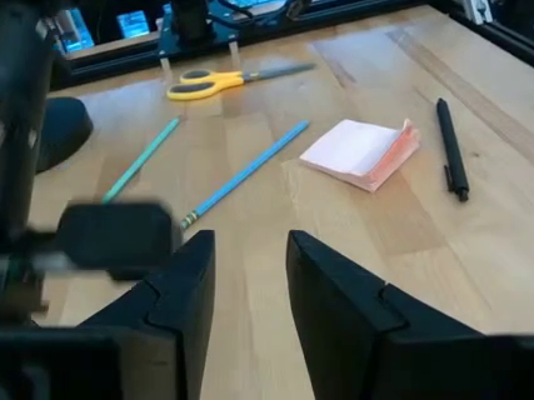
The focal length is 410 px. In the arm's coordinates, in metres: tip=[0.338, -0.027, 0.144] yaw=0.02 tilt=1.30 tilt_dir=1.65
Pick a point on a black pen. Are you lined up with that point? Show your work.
Black pen: pixel (452, 150)
Going straight down, the gripper lands: below the picture
Error right in the picture: about 0.163 m
Error up in the picture: about 0.210 m
Picture right, in the arm's axes = (cos(yaw), sin(yaw)) = (cos(0.02), sin(0.02)) = (1.000, 0.020)
Picture up, in the arm's axes = (-sin(yaw), cos(yaw)) = (-0.020, 1.000)
Move = error right * picture right + error up * picture up = 0.163 * (1.000, 0.020) + 0.210 * (-0.020, 1.000) = (0.159, 0.213) m
New position = tip + move = (0.338, -0.027) + (0.159, 0.213) = (0.497, 0.186) m
Distance to move = sqrt(0.159^2 + 0.213^2) = 0.266 m
Lined up (within 0.02 m)? 0.266 >= 0.02, so no
